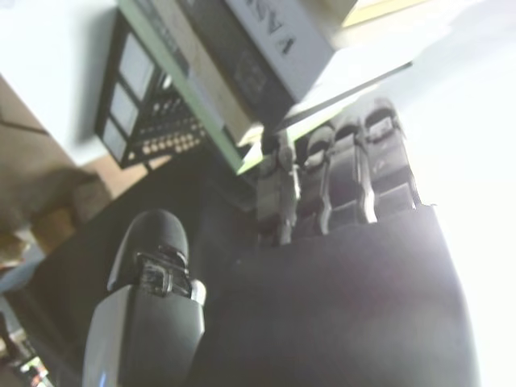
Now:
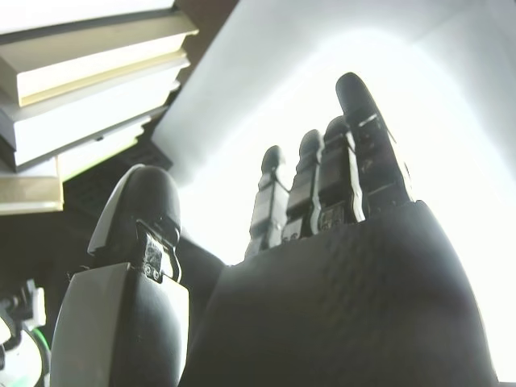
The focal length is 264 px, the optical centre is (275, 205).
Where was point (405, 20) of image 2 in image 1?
out of view
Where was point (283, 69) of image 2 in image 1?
out of view
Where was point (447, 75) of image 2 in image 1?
out of view
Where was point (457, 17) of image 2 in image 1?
out of view
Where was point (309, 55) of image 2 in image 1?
out of view
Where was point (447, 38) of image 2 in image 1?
out of view
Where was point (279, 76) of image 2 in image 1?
out of view
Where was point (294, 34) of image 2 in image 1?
out of view
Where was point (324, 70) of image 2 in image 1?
out of view
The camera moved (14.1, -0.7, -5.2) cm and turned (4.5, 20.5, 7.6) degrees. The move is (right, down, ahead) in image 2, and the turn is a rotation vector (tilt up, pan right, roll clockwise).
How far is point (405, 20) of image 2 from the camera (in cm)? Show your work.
Same point in image 1: out of view, so can't triangulate
Depth ≈ 32.0 cm
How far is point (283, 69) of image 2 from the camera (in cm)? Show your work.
Same point in image 1: out of view, so can't triangulate
Depth ≈ 41.1 cm
